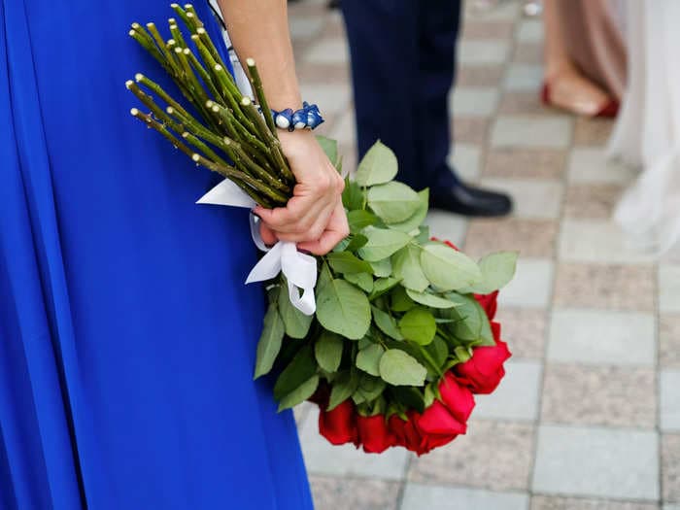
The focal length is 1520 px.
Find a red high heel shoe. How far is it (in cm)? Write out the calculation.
Pixel: (600, 113)
Endpoints: (541, 94), (618, 112)
Size in the image = √((618 - 541)² + (112 - 94)²) = 79 px
True size ≈ 18.0 cm
Distance from the camera = focal length · true size / size in the image = 1520 · 18.0 / 79 = 346.3 cm
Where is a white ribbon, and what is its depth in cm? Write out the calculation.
Pixel: (275, 255)
Endpoints: (217, 186), (316, 309)
Size in the image = √((316 - 217)² + (309 - 186)²) = 158 px
True size ≈ 18.0 cm
Distance from the camera = focal length · true size / size in the image = 1520 · 18.0 / 158 = 173.2 cm
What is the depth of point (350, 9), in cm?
274.8
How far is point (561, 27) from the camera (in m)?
3.514
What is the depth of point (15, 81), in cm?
161.4
